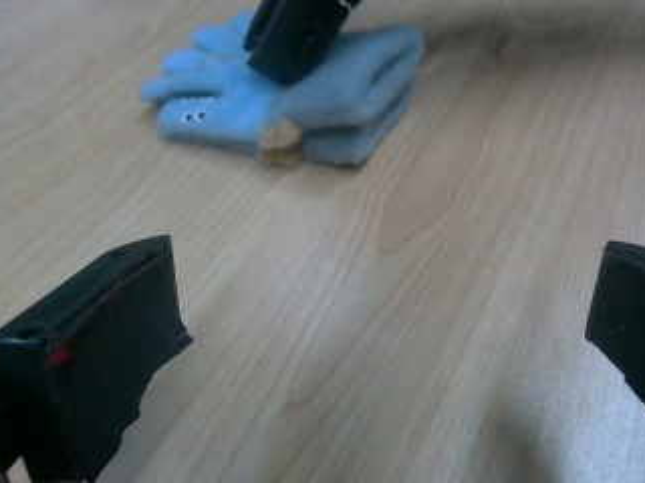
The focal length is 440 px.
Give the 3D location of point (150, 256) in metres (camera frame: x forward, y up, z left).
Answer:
(0.082, -0.003, 0.032)

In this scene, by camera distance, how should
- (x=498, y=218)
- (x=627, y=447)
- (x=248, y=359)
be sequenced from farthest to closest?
(x=498, y=218)
(x=248, y=359)
(x=627, y=447)

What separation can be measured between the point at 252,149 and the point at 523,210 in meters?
0.110

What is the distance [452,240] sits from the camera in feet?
0.488

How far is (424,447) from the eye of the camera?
0.110 metres

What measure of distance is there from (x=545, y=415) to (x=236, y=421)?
8.2 cm

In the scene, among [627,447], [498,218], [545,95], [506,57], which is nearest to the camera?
[627,447]

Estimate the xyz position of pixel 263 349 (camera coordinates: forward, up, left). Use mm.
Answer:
(133, -33, 18)

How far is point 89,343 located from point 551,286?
0.125 meters

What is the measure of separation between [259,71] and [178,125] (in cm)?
4.3

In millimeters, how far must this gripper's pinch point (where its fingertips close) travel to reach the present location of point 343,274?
34

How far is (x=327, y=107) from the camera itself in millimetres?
165

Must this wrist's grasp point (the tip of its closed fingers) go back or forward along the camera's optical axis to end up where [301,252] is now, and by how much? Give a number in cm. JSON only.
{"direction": "forward", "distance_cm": 4.2}

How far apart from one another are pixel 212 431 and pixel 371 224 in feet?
0.277

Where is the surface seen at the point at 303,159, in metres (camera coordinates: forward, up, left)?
(0.186, 0.034, 0.008)

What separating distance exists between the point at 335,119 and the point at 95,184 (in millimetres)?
109

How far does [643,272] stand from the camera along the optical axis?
74mm

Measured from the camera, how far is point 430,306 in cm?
13.4

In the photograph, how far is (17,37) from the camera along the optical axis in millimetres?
306

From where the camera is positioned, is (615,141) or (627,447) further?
(615,141)

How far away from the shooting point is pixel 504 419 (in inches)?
4.36

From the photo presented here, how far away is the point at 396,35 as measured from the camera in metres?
0.177

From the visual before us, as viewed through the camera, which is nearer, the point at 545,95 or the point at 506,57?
the point at 545,95

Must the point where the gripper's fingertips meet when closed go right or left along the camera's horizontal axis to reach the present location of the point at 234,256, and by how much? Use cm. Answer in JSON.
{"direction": "left", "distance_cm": 4.6}

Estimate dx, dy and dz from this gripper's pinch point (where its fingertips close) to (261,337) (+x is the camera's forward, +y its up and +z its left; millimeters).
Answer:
(23, -22, 34)

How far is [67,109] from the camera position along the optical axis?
9.34 inches

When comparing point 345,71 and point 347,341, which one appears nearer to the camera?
point 347,341
